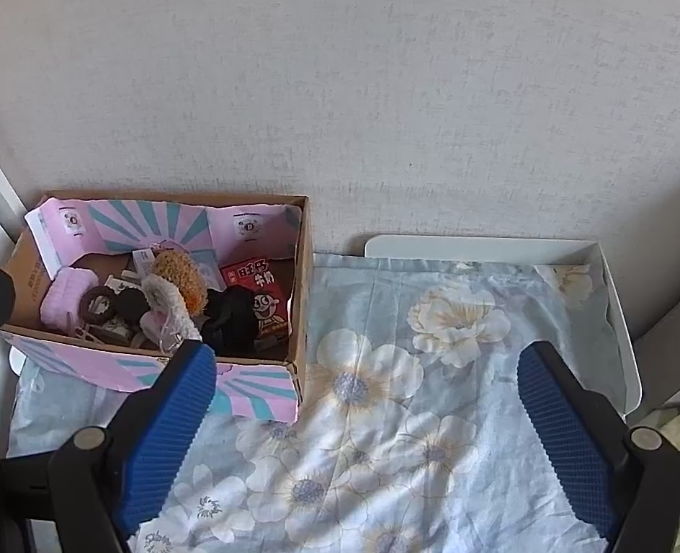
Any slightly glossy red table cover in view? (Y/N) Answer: N
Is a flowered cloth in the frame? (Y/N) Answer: Y
